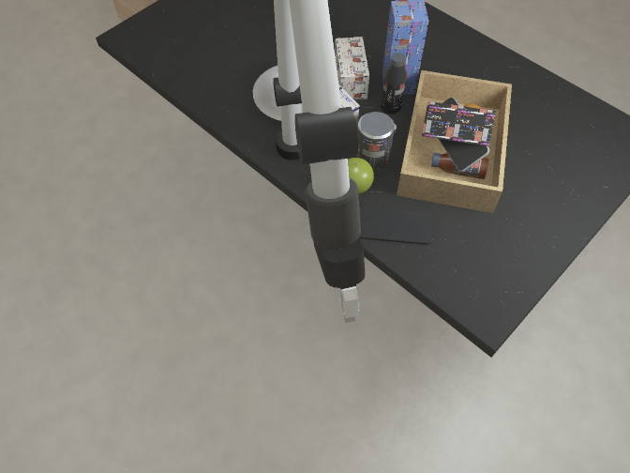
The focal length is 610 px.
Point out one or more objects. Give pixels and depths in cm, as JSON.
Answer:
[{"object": "can", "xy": [375, 139], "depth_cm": 122.7}, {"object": "box", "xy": [458, 123], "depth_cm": 123.0}]

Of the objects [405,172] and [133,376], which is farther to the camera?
[133,376]

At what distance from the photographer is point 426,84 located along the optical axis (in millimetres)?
1395

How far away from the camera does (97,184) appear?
204.8 centimetres

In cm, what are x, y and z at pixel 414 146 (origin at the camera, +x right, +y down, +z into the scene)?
(22.1, -19.8, 134.9)

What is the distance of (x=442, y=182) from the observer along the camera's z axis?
1214 mm

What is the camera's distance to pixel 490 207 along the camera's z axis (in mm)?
1246

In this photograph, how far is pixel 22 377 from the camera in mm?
1691

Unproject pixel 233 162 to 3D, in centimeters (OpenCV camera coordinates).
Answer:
(-28.0, -25.5, 209.7)

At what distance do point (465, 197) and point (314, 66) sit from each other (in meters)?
0.668

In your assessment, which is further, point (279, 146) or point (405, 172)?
point (279, 146)

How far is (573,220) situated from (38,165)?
1718 mm

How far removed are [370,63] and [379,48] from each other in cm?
5.8

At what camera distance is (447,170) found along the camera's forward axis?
1.285 m

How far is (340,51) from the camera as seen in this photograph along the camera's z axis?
140.8 cm

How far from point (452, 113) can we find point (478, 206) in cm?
19.8

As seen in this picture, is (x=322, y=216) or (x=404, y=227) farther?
(x=404, y=227)

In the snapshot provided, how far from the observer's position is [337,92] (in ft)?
2.159
